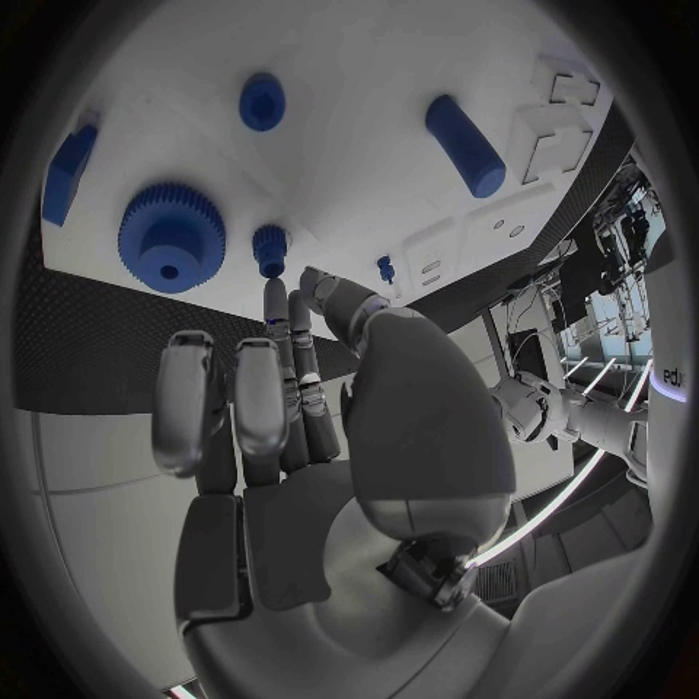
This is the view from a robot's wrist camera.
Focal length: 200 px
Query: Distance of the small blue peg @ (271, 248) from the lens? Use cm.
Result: 10.9
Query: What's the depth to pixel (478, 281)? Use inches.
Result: 14.1
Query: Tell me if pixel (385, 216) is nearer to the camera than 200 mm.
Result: Yes.
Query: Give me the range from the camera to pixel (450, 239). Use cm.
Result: 17.0
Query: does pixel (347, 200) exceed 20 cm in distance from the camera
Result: No.
